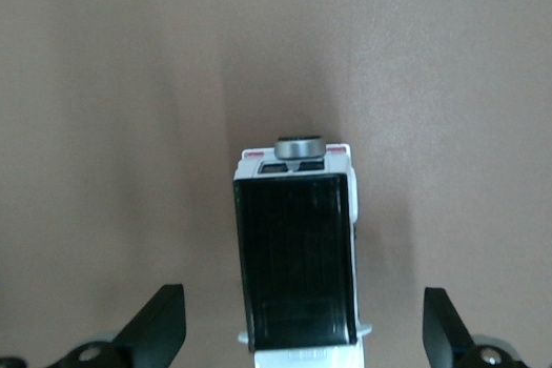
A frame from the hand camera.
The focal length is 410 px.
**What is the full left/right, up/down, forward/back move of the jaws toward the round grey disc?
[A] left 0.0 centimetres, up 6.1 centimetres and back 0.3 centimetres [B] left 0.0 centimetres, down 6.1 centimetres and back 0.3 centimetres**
[A]

